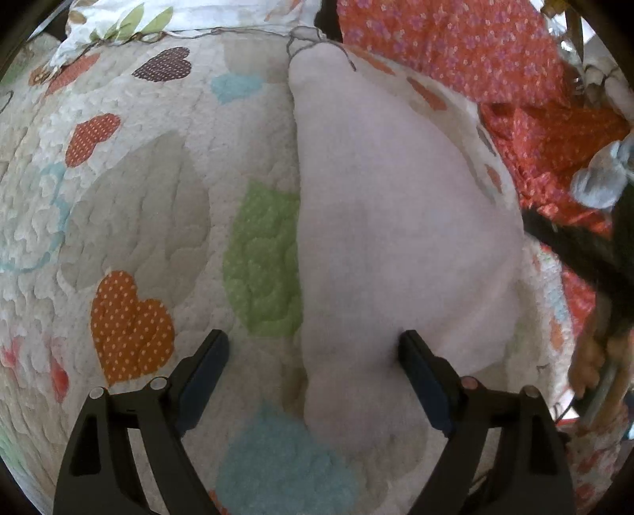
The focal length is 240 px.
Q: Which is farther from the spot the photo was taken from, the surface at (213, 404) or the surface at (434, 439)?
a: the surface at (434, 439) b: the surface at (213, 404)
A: a: the surface at (434, 439)
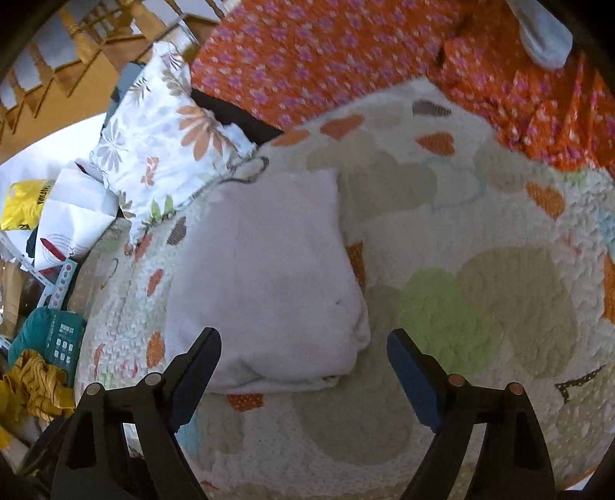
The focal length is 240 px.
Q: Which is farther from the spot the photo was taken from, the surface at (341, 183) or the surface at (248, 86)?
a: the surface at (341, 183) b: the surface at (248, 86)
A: b: the surface at (248, 86)
